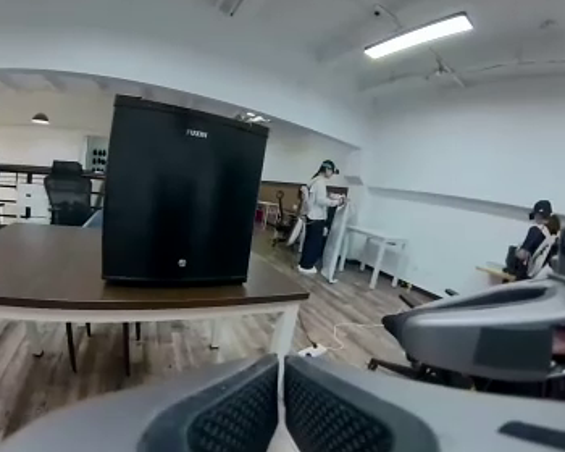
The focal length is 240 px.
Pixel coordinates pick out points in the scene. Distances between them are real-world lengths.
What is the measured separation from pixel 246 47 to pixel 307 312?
140.38 inches

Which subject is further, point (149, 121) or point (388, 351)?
point (388, 351)

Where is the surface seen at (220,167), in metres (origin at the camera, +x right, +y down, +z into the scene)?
(-0.170, -0.162, 0.649)

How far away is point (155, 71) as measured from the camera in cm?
262.9

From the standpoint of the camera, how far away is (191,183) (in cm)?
61.7

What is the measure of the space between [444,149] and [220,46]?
3503 millimetres

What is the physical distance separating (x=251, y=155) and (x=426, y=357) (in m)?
0.665

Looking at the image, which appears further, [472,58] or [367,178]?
[367,178]

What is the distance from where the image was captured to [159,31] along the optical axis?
248.0 cm

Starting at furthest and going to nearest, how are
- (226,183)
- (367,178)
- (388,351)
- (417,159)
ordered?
(367,178) → (417,159) → (388,351) → (226,183)

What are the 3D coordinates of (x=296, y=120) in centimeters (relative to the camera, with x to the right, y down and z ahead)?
(21.7, -166.3, 366.9)

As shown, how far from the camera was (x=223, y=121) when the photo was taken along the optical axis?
0.626 m

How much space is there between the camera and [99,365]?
1.094 m

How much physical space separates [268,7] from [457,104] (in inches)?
116.66

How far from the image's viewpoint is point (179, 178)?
0.600 m

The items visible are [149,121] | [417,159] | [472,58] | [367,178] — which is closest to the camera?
[149,121]

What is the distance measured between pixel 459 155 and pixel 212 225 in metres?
3.688

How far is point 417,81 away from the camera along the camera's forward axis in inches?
127.36

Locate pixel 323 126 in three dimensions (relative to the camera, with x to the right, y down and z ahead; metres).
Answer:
(0.687, -1.662, 3.903)

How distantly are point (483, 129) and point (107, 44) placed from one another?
16.409 ft

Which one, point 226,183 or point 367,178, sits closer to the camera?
point 226,183

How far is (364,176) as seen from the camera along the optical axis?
14.336 feet

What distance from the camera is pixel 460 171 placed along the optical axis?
2961mm
